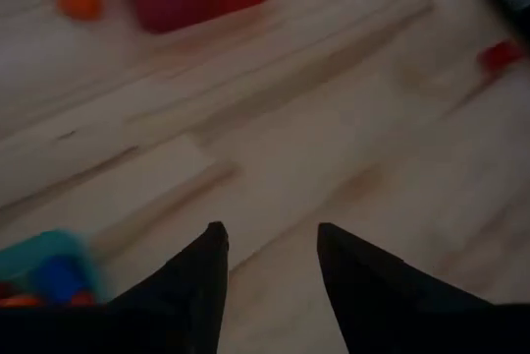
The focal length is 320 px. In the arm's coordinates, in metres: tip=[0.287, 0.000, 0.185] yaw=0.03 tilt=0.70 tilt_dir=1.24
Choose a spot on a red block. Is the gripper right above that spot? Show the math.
Red block: pixel (158, 18)
Where the gripper would land: (198, 261)
Offset right in the image ≈ -0.055 m
Offset up in the image ≈ 0.234 m
Image right, in the arm's axes = (cos(yaw), sin(yaw)) = (cos(0.03), sin(0.03)) = (1.000, 0.030)
Image up, in the arm's axes = (-sin(yaw), cos(yaw)) = (-0.030, 1.000)
Move = offset right · image right + offset up · image up = -0.055 · (1.000, 0.030) + 0.234 · (-0.030, 1.000) = (-0.062, 0.232) m
New position = tip + move = (0.287, 0.000) + (-0.062, 0.232) = (0.225, 0.232) m
Length of the move = √((-0.062)² + 0.232²) = 0.240 m
Lined up (within 0.02 m)? 0.240 ≥ 0.02, so no
